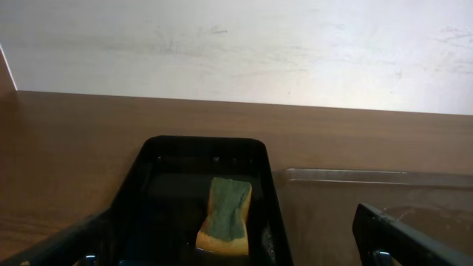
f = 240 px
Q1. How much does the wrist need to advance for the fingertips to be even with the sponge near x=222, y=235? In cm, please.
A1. 10.8 centimetres in the pointing direction.

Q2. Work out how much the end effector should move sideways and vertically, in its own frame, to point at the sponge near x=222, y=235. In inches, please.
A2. To center the sponge near x=222, y=235 on the tool axis, the gripper moves 0.6 inches left and 5.3 inches down.

